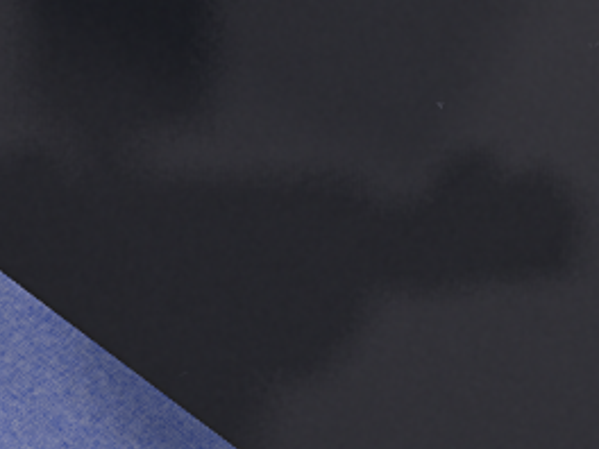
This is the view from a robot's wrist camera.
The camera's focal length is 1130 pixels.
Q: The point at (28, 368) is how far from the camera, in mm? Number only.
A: 1381
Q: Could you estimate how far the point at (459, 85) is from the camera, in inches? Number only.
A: 10.7
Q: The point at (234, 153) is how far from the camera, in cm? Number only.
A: 29.5
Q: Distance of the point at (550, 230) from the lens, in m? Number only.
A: 0.288
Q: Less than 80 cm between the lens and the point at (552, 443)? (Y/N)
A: Y
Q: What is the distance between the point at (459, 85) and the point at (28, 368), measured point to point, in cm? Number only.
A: 118.4
